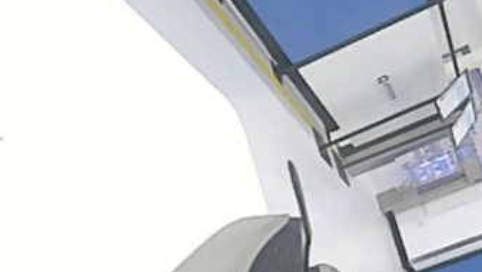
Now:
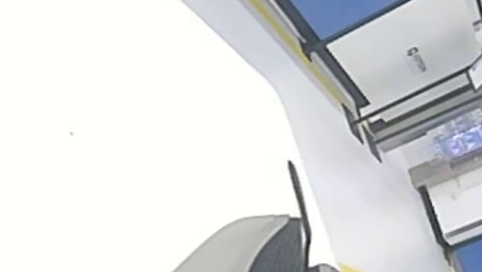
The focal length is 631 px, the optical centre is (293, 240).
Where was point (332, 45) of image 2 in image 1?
[304, 69]
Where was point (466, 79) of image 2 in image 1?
[435, 109]
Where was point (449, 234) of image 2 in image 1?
[415, 259]
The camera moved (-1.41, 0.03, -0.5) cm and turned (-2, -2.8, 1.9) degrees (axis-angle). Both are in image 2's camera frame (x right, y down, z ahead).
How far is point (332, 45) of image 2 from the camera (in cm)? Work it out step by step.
Match in image 1: (304, 69)
Lens distortion: small
Corrected for the turn = (304, 69) rotated by (2, 2.8, -1.9) degrees = (329, 44)
Parallax in x = 329 - 332 = -3 px, too small to triangulate
Depth by eye ≈ 288.1 cm
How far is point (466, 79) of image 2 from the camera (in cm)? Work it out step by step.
Match in image 1: (435, 109)
Lens distortion: small
Corrected for the turn = (435, 109) rotated by (2, 2.8, -1.9) degrees = (464, 79)
Parallax in x = 464 - 466 = -2 px, too small to triangulate
Depth by eye ≈ 335.9 cm
